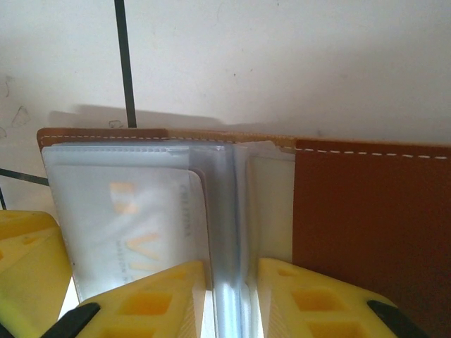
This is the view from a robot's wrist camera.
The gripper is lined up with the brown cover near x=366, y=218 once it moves 3.3 centimeters right and 3.2 centimeters up.
